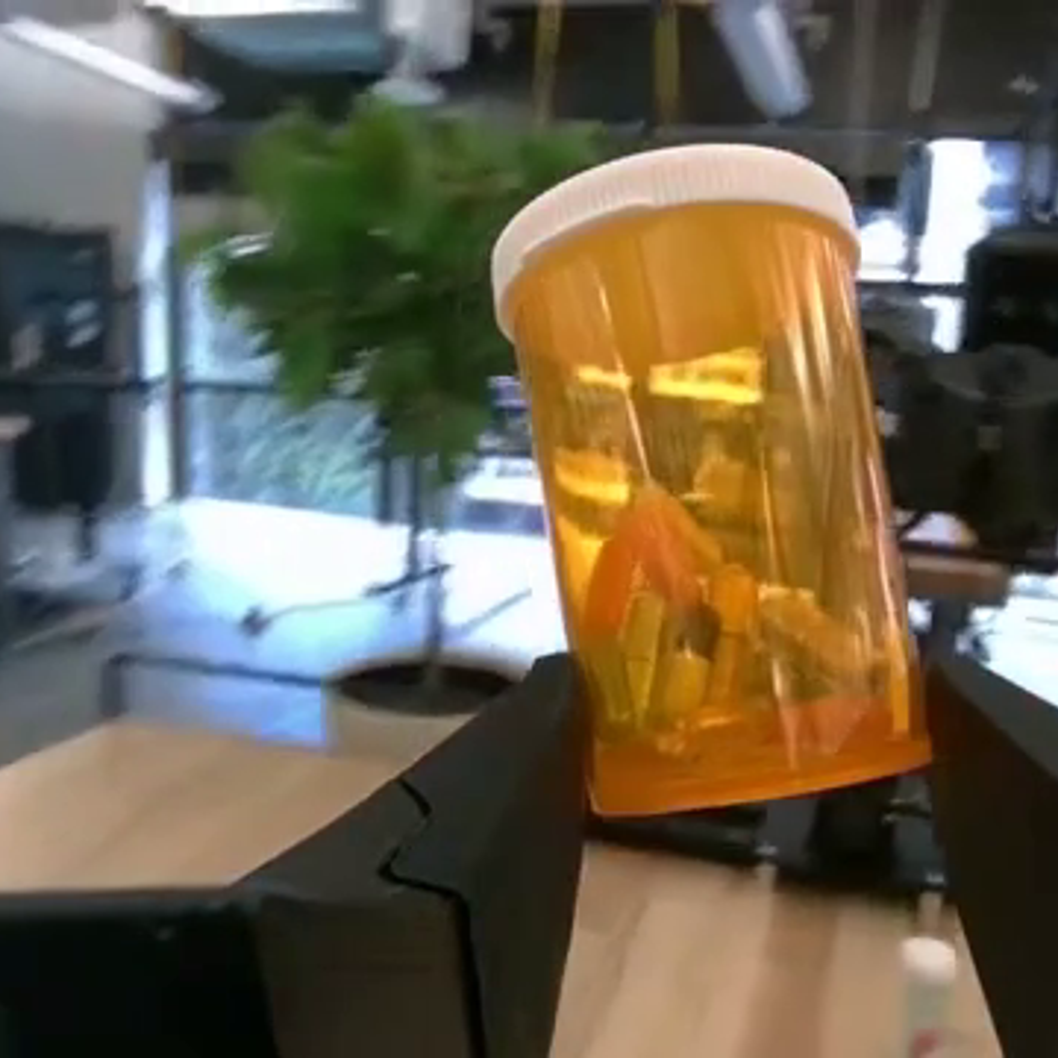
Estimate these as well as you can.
If this photo were printed mirror-reversed across a two-page spread, which page would the white cap @ [697, 174] be on, right or left? Answer in JSON.

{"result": "left"}

To move the white cap @ [697, 174] away from the middle of the image, do I slide it right or left? Answer in JSON.

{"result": "right"}

